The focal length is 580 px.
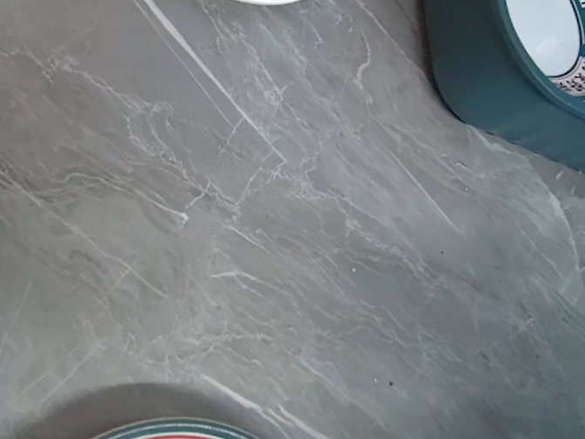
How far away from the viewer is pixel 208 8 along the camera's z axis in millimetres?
315

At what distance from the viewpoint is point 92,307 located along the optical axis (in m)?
0.24

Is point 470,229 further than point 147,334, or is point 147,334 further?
point 470,229

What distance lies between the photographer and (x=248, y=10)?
33.2cm

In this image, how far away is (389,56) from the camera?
1.282ft

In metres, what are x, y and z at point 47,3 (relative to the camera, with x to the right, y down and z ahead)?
(-0.119, -0.097, 0.259)

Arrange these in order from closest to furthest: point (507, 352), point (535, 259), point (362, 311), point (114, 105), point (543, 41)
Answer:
point (114, 105) → point (362, 311) → point (507, 352) → point (535, 259) → point (543, 41)

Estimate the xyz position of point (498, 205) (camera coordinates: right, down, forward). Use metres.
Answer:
(0.132, -0.012, 0.410)

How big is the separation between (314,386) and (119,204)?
12.3 centimetres

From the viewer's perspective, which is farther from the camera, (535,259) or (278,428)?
(535,259)

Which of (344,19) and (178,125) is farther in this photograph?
(344,19)

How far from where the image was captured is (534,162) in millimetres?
448

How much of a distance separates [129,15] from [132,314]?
141 mm

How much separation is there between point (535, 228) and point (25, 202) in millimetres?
335

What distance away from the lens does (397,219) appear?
0.35 metres

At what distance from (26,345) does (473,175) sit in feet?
0.97

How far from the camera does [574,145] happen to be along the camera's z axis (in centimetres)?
41.1

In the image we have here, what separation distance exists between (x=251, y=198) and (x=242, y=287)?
0.141ft

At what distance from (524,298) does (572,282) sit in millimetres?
54

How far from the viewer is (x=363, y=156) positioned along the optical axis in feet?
1.15

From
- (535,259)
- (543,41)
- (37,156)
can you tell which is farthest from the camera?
(543,41)

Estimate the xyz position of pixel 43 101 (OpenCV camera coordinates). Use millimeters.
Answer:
(-113, -50, 247)

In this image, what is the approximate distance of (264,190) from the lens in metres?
0.30
